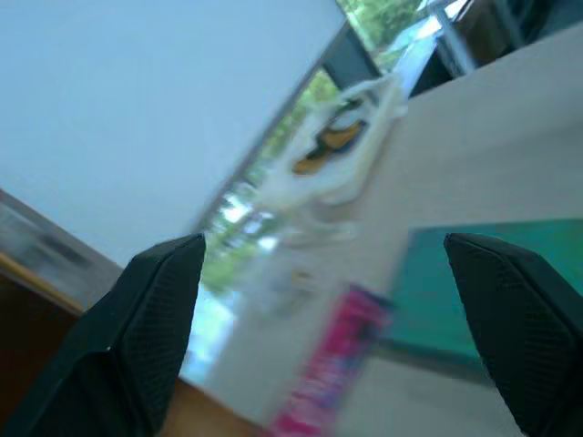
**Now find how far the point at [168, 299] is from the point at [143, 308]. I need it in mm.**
10 millimetres.

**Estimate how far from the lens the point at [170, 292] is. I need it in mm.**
77 millimetres.

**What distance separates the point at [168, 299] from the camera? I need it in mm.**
75 millimetres.

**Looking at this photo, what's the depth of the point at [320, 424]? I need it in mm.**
369 millimetres.

